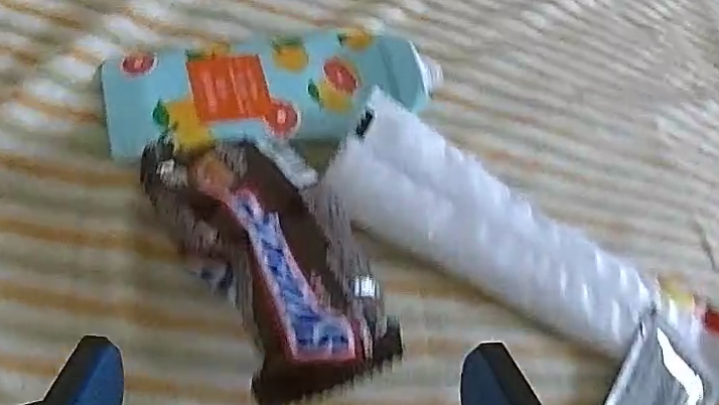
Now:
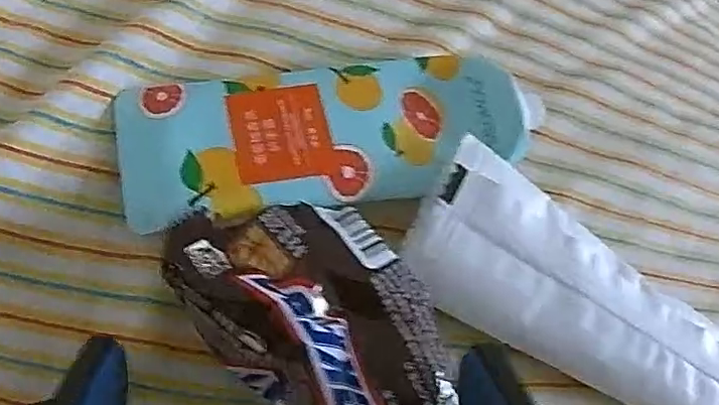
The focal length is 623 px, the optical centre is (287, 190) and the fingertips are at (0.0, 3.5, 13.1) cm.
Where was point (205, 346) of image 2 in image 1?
[172, 245]
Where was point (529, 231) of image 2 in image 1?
[428, 161]
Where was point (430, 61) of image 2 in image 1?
[348, 37]
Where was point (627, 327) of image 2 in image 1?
[519, 244]
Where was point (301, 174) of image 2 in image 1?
[245, 117]
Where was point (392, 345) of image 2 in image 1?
[317, 241]
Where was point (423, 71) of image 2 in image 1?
[342, 44]
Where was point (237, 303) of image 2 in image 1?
[195, 202]
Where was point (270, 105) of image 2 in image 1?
[221, 68]
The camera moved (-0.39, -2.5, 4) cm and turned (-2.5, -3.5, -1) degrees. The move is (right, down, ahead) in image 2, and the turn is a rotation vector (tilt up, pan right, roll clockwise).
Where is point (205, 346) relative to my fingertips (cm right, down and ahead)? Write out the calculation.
In image 1: (172, 245)
Lens distortion: small
With the camera's turn undone = (172, 245) rotated by (2.5, 3.5, 1) degrees = (211, 216)
Disparity in y = 216 - 346 = -130 px
Pixels from centre = 216 - 190 = 26 px
Depth = (focal length × move down - pixels from centre × move ahead) / disparity = (623 × (-2.5) - 26 × 4) / (-130) = (-1557.5 - 104) / (-130) = -1661.5 / (-130) = 12.8 cm
Right of the camera = (x - centre x) × depth / focal length = (205 - 287) × 12.8 / 623 = -1.7 cm
Down from the camera = (y - centre y) × depth / focal length = (346 - 190) × 12.8 / 623 = 3.2 cm
From the fingertips = (right, down, depth) - fingertips = (-1.7, 3.2, 12.8) - (0.0, 3.5, 13.1) = (-1.7, -0.3, -0.3) cm
Would closing now pinch that exact spot? yes
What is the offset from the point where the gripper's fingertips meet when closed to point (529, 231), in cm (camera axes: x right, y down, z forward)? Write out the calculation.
In image 1: (428, 161)
Lens distortion: small
With the camera's turn undone = (428, 161) rotated by (2.5, 3.5, 1) degrees = (470, 136)
Disparity in y = 136 - 231 = -95 px
Pixels from centre = 136 - 190 = -54 px
Depth = (focal length × move down - pixels from centre × move ahead) / disparity = (623 × (-2.5) - (-54) × 4) / (-95) = (-1557.5 - (-216)) / (-95) = -1341.5 / (-95) = 14.1 cm
Right of the camera ≈ 5.8 cm
Down from the camera ≈ 1.0 cm
From the fingertips = (right, down, depth) - fingertips = (5.8, 1.0, 14.1) - (0.0, 3.5, 13.1) = (5.8, -2.5, 1.0) cm
Would closing now pinch that exact spot? no
